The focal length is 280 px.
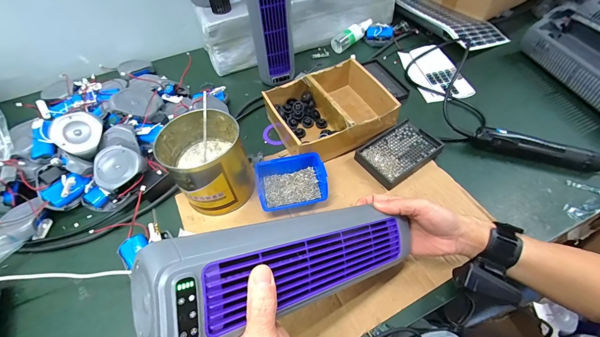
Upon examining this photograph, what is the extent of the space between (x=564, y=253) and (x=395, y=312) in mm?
208

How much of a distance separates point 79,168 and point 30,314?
0.214 metres

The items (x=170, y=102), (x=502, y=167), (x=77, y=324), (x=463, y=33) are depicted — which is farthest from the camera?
(x=463, y=33)

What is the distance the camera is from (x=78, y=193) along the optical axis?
0.475 m

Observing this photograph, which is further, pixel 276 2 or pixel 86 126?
pixel 276 2

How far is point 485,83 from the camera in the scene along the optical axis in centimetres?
68.8

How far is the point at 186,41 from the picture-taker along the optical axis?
784 millimetres

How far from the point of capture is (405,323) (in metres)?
0.369

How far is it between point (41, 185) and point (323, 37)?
2.171ft

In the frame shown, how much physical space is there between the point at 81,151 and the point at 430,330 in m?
0.686

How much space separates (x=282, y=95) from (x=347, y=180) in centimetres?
21.8

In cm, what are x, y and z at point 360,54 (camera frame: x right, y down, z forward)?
(16.5, -31.2, 78.2)

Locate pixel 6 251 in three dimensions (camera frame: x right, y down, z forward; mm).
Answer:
(-432, 122, 420)

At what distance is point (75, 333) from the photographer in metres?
0.379

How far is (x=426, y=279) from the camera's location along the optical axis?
396 mm

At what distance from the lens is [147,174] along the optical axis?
49.0 centimetres

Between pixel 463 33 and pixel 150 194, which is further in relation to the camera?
pixel 463 33

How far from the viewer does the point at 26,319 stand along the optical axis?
1.271ft

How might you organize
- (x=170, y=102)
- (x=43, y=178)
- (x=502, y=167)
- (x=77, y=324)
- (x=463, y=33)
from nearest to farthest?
(x=77, y=324) < (x=43, y=178) < (x=502, y=167) < (x=170, y=102) < (x=463, y=33)

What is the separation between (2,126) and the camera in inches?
20.11

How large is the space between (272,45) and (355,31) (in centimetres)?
25.9

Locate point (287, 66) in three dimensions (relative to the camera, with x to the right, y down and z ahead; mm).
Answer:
(-28, -229, 640)
